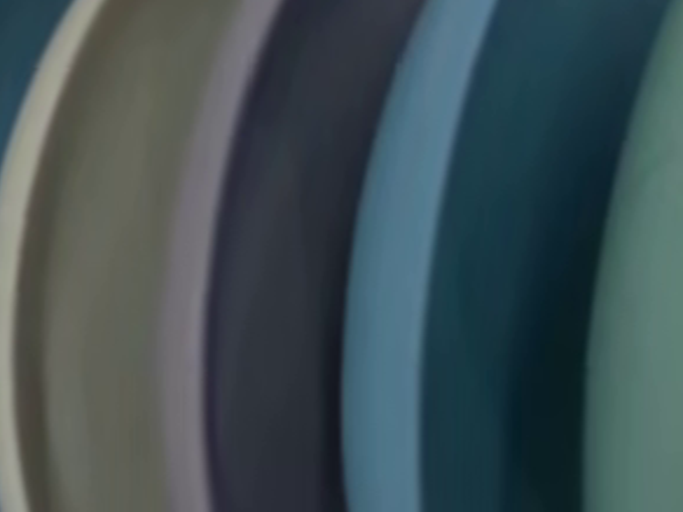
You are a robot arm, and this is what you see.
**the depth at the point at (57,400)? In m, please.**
0.247 m

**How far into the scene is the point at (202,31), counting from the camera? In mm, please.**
270 mm

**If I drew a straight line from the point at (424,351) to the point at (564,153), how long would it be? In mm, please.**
44 mm

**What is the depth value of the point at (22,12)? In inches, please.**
10.8 in

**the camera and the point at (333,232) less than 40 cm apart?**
yep

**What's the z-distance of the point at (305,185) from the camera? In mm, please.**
233 mm

